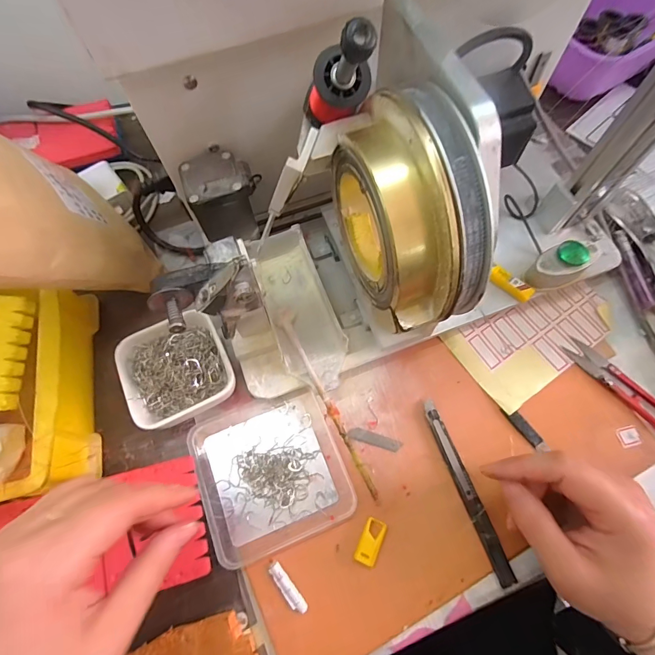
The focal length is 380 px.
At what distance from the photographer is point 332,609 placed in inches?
10.39

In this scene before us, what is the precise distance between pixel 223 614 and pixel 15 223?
0.901 feet

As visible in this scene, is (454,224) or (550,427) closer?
(454,224)

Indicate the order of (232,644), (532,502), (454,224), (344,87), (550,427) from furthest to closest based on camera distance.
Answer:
(550,427) → (232,644) → (532,502) → (344,87) → (454,224)

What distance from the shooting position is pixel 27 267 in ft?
0.70

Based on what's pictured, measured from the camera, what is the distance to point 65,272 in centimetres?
24.0

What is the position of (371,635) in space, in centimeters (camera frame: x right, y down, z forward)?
(3.0, 20.9, 25.9)

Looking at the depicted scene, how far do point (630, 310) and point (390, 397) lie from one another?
0.23 m

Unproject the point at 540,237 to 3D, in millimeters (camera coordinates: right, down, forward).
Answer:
(201, -85, 360)

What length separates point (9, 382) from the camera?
265 millimetres

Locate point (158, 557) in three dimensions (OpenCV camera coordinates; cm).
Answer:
(-8.8, 11.9, 19.8)

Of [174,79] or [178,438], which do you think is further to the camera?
[178,438]

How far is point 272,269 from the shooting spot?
342mm

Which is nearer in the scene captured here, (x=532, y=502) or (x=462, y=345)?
(x=532, y=502)

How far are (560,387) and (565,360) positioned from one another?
2.5cm

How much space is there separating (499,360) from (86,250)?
326 millimetres

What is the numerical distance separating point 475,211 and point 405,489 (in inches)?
8.58

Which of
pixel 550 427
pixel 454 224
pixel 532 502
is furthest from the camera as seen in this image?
pixel 550 427

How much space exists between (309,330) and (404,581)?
0.20 metres

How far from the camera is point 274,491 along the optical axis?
0.944 ft

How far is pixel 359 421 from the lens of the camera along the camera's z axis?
12.28 inches

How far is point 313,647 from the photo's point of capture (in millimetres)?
255

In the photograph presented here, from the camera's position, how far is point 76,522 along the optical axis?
0.549ft
